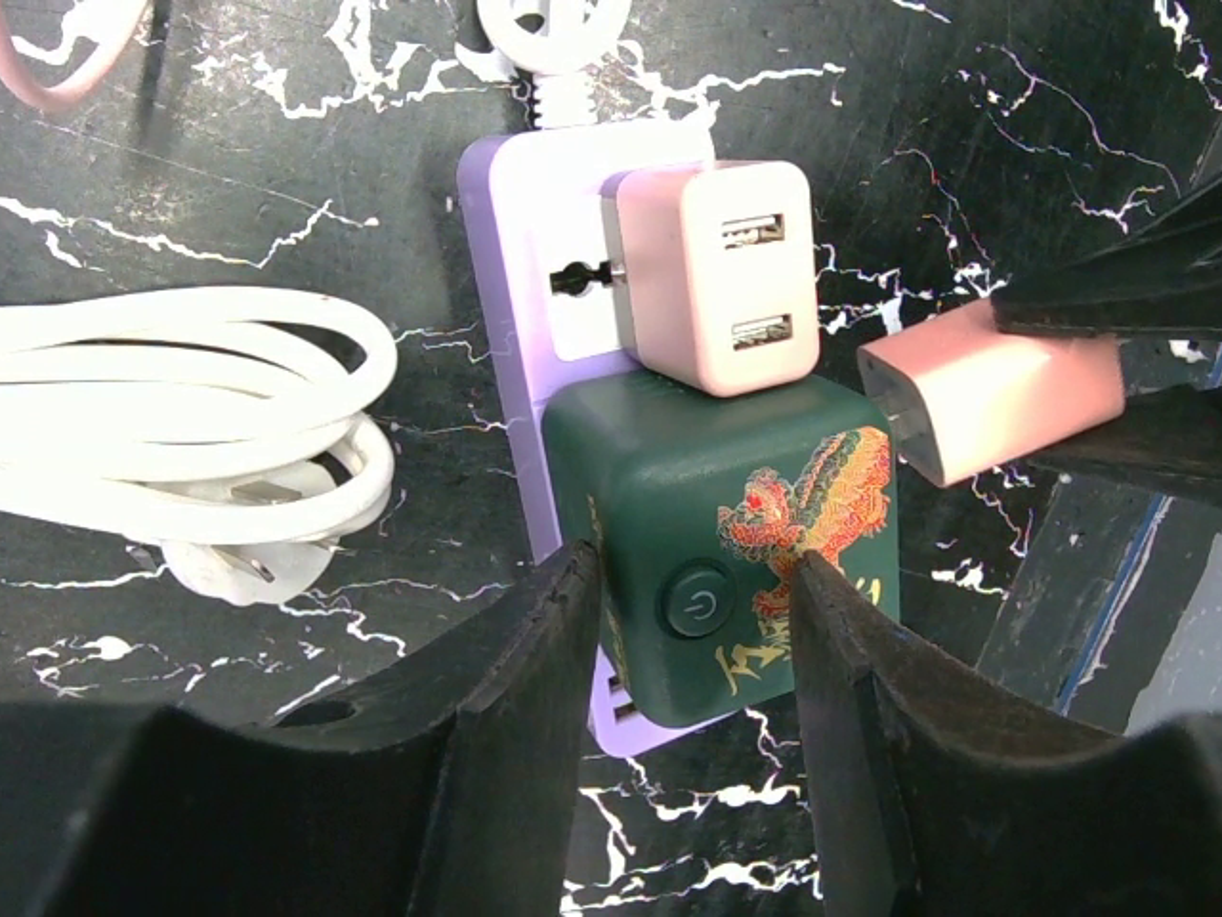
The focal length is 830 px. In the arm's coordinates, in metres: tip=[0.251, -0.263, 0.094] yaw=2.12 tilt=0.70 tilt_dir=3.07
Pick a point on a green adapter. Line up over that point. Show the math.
Green adapter: pixel (707, 486)
Spot straight below the gripper: (687, 564)
Gap right in the picture ≈ 0.000 m
Gap up in the picture ≈ 0.017 m
Picture right, in the arm's axes = (cos(yaw), sin(yaw)) = (cos(2.12), sin(2.12)) = (-0.522, 0.853)
Picture up, in the arm's axes = (-sin(yaw), cos(yaw)) = (-0.853, -0.522)
Move = gap right × picture right + gap up × picture up = 0.000 × (-0.522, 0.853) + 0.017 × (-0.853, -0.522) = (-0.015, -0.009) m
Goal = tip + move = (0.251, -0.263) + (-0.015, -0.009) = (0.236, -0.272) m
Length of the move = √((-0.015)² + (-0.009)²) = 0.017 m
Already lined up (within 0.02 m)? 0.017 < 0.02, so yes
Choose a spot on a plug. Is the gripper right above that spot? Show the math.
Plug: pixel (713, 258)
Spot straight below the gripper: (687, 564)
Gap right in the picture ≈ 0.008 m
Gap up in the picture ≈ 0.053 m
Picture right, in the arm's axes = (cos(yaw), sin(yaw)) = (cos(2.12), sin(2.12)) = (-0.522, 0.853)
Picture up, in the arm's axes = (-sin(yaw), cos(yaw)) = (-0.853, -0.522)
Move = gap right × picture right + gap up × picture up = 0.008 × (-0.522, 0.853) + 0.053 × (-0.853, -0.522) = (-0.049, -0.021) m
Goal = tip + move = (0.251, -0.263) + (-0.049, -0.021) = (0.202, -0.284) m
Length of the move = √((-0.049)² + (-0.021)²) = 0.053 m
Lined up (within 0.02 m)? 0.053 ≥ 0.02, so no
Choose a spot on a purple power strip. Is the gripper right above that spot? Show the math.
Purple power strip: pixel (533, 176)
Spot straight below the gripper: (687, 564)
Gap right in the picture ≈ -0.012 m
Gap up in the picture ≈ 0.067 m
Picture right, in the arm's axes = (cos(yaw), sin(yaw)) = (cos(2.12), sin(2.12)) = (-0.522, 0.853)
Picture up, in the arm's axes = (-sin(yaw), cos(yaw)) = (-0.853, -0.522)
Move = gap right × picture right + gap up × picture up = -0.012 × (-0.522, 0.853) + 0.067 × (-0.853, -0.522) = (-0.051, -0.045) m
Goal = tip + move = (0.251, -0.263) + (-0.051, -0.045) = (0.200, -0.308) m
Length of the move = √((-0.051)² + (-0.045)²) = 0.068 m
Lined up (within 0.02 m)? 0.068 ≥ 0.02, so no
